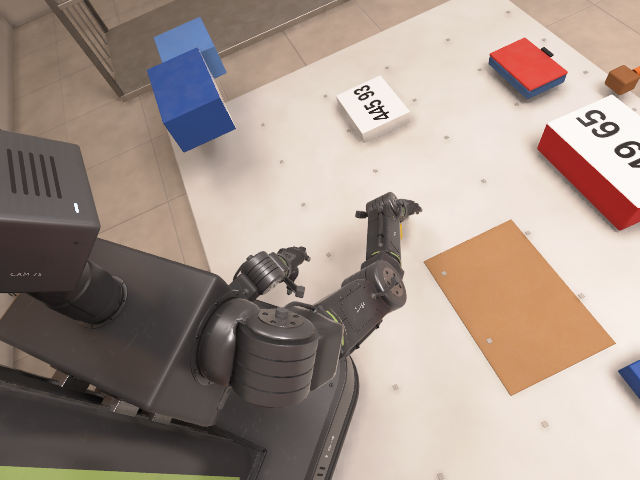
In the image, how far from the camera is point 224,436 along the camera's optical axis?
827 mm

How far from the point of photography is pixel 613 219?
1.132 m

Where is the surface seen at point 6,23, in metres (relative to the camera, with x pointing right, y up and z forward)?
(-1.758, 1.214, 2.407)

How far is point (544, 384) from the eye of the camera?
999mm

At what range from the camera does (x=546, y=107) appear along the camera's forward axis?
1.396 metres

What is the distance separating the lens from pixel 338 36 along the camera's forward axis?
182.8 centimetres

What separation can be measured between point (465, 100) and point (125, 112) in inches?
55.07

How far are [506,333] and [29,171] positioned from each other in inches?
40.97

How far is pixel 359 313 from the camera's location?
0.652 meters

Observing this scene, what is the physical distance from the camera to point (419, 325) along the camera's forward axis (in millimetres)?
1125

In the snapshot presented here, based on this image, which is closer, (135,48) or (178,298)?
(178,298)

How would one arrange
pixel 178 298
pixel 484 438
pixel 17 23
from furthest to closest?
pixel 17 23, pixel 484 438, pixel 178 298

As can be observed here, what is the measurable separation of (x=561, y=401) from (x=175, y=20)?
221.2 cm

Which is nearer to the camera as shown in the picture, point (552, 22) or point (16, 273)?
point (16, 273)

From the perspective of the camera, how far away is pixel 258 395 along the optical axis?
482 mm

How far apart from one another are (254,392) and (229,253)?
0.910m

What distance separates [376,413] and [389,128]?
0.913 meters

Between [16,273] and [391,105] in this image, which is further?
[391,105]

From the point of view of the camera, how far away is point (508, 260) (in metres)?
1.160

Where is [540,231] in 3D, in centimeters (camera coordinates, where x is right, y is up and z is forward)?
(61.0, 2.4, 118.8)

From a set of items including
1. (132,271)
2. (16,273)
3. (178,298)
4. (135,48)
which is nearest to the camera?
(16,273)

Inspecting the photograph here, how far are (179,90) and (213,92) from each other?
11.9 cm

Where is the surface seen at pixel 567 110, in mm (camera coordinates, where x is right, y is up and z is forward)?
(792, 414, 1374)
